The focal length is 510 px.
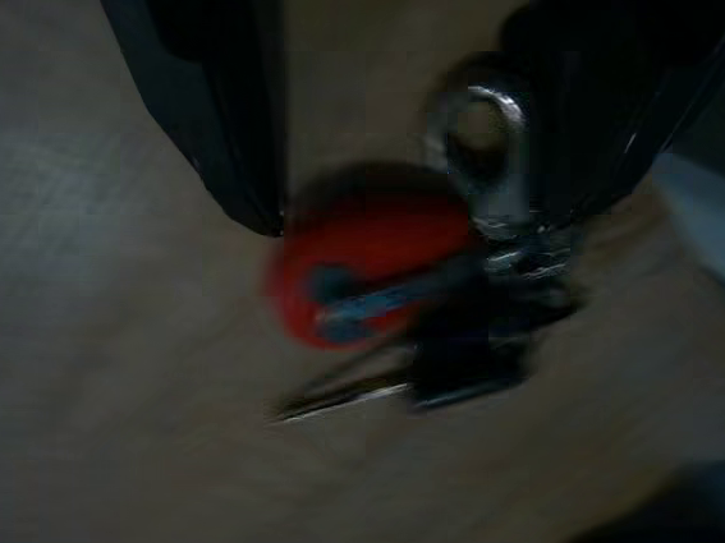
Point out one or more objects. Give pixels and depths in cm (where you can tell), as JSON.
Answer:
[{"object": "silver ring", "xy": [480, 137]}, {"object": "red tag", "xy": [366, 256], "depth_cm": 10.9}]

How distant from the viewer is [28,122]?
0.096m

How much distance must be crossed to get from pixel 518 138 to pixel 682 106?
0.035 metres

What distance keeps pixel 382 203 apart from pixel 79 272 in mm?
71

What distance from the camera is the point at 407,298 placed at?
0.122 meters

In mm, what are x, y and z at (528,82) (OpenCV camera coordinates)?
(32, -37, 98)

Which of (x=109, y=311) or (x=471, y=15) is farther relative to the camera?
(x=109, y=311)

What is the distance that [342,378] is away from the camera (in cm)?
15.2

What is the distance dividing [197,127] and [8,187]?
5.5 centimetres

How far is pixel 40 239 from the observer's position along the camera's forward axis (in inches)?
4.28

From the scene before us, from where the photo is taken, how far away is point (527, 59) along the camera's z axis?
0.319ft

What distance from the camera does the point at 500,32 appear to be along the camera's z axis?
97 millimetres

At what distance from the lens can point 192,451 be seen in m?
0.161

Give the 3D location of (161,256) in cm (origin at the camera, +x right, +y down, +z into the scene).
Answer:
(-4.7, -0.4, 11.8)

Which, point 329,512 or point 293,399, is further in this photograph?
point 329,512

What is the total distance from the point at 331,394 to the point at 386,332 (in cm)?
3.5

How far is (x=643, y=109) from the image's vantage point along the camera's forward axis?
0.232 ft

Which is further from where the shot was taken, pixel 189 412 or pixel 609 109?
pixel 189 412
